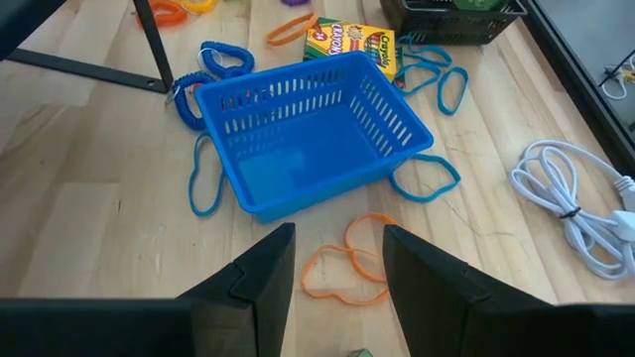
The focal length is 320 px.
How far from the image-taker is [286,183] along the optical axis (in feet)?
0.888

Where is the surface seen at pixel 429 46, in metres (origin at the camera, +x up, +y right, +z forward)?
(0.167, 0.142, 0.397)

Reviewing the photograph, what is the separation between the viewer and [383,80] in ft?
0.889

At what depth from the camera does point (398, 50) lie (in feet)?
1.238

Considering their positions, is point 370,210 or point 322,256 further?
point 370,210

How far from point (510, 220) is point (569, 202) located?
0.051 meters

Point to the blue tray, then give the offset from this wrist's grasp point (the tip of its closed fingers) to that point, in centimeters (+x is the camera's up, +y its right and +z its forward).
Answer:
[309, 129], offset (6.7, -1.6, 19.5)

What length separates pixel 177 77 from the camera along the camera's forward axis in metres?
0.318

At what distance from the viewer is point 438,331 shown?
6.9cm

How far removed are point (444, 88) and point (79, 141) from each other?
365 mm

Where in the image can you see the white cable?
[581, 214]

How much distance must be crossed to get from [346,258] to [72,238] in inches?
7.81

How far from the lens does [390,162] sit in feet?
0.757

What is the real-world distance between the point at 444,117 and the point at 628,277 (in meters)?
0.208

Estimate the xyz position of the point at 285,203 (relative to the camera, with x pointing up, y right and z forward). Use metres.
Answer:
(-0.016, -0.020, 0.218)

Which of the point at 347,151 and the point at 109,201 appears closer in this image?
the point at 109,201

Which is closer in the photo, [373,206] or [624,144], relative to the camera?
[373,206]

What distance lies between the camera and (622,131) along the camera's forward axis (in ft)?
1.114

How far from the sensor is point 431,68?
37.6 cm
